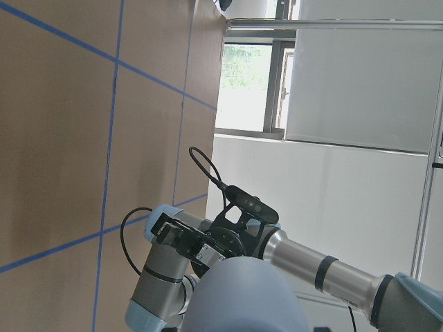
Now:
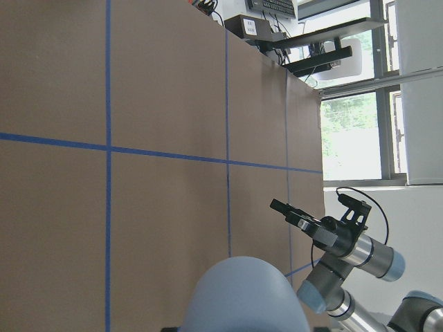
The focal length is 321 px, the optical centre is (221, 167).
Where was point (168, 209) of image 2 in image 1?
[24, 99]
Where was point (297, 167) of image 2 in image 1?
[194, 96]
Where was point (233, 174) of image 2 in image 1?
[121, 79]
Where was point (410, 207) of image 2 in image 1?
[283, 159]
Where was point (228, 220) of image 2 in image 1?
[110, 134]
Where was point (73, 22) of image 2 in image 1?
out of view
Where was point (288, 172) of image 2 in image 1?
[184, 98]
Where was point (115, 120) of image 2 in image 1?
out of view
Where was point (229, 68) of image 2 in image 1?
out of view
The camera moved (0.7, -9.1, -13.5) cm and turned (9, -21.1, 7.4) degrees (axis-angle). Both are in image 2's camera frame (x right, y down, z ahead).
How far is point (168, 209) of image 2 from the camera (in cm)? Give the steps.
In image 1: (24, 99)
Lens distortion: small
Corrected for the turn = (24, 99) rotated by (-9, 21.1, -7.4) degrees = (161, 171)
Parallax in y = 171 - 209 = -38 px
Pixels from centre = 171 - 167 = 4 px
Depth = (focal length × move down - pixels from centre × move ahead) / parallax = (321 × (-9.1) - 4 × (-13.5)) / (-38) = (-2921.1 - (-54)) / (-38) = -2867.1 / (-38) = 75.5 cm
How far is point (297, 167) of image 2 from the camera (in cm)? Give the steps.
In image 1: (194, 96)
Lens distortion: small
Corrected for the turn = (194, 96) rotated by (-9, 21.1, -7.4) degrees = (308, 143)
Parallax in y = 143 - 167 = -24 px
Pixels from centre = 143 - 167 = -24 px
Depth = (focal length × move down - pixels from centre × move ahead) / parallax = (321 × (-9.1) - (-24) × (-13.5)) / (-24) = (-2921.1 - 324) / (-24) = -3245.1 / (-24) = 135.2 cm
